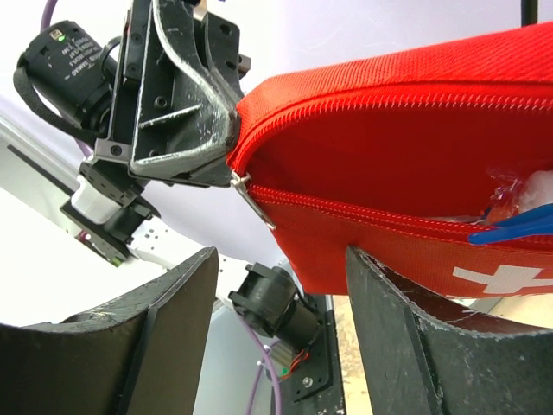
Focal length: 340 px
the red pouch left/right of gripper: right
